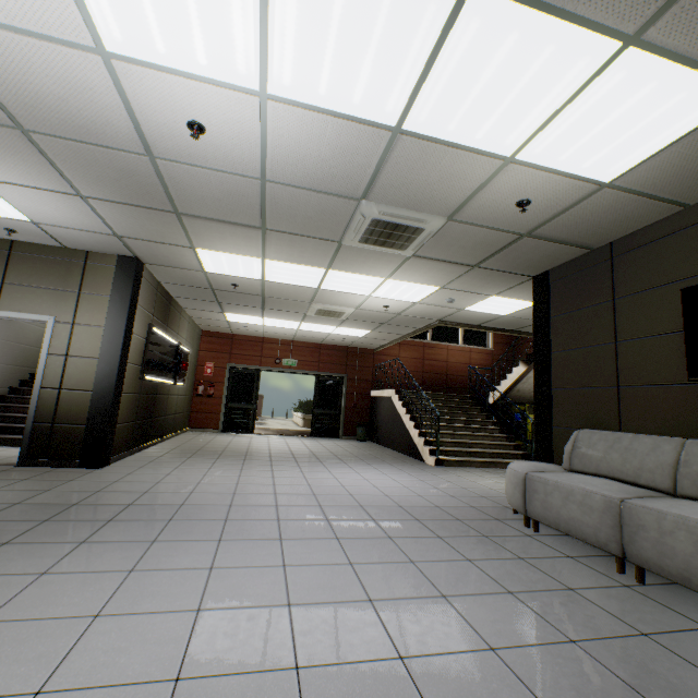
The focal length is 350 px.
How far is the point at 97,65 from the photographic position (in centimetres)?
233

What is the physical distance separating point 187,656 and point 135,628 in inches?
14.4

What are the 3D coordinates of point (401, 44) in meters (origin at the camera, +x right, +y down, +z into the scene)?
(0.31, -1.79, 2.05)

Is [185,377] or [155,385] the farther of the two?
[185,377]

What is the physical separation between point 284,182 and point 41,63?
1813 millimetres

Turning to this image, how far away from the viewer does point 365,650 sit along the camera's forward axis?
5.63 ft

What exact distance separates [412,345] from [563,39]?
38.0 ft

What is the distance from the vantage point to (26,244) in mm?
5328

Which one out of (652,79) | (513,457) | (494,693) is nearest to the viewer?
(494,693)

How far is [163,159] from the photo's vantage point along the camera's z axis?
324 centimetres

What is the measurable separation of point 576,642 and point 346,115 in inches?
143

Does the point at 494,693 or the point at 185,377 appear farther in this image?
the point at 185,377

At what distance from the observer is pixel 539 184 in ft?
10.5

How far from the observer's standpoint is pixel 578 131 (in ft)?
8.44

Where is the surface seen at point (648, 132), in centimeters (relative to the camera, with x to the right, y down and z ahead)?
(218, -157, 254)

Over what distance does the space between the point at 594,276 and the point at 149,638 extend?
5270mm

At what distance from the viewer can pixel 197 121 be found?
274 cm

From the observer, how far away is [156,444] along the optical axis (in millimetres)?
7824

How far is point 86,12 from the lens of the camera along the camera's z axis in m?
2.01

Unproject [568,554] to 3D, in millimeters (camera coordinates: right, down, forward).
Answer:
(1978, 1850, 3141)

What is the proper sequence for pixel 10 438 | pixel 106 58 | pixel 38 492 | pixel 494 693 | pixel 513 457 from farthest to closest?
1. pixel 513 457
2. pixel 10 438
3. pixel 38 492
4. pixel 106 58
5. pixel 494 693

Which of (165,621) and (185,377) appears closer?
(165,621)

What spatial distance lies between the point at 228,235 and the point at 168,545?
3599 mm
